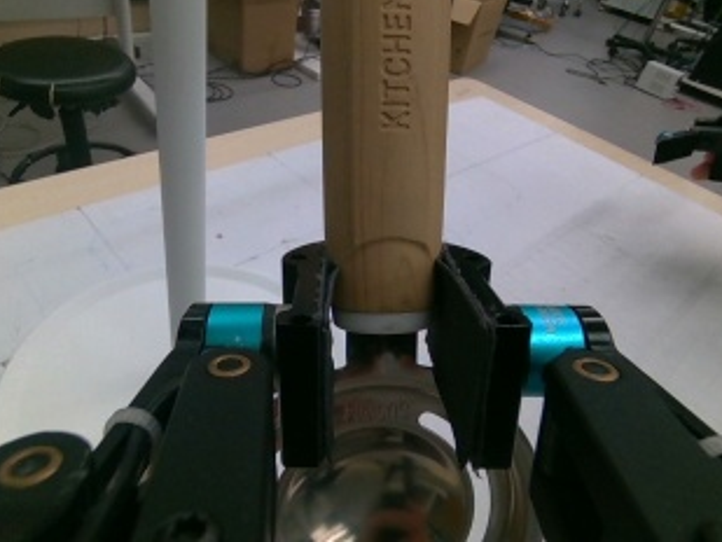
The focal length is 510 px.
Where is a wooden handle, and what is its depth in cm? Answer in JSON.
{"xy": [384, 17], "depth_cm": 8.8}
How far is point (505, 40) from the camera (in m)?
3.398
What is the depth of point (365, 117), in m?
0.091
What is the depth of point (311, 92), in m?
2.285
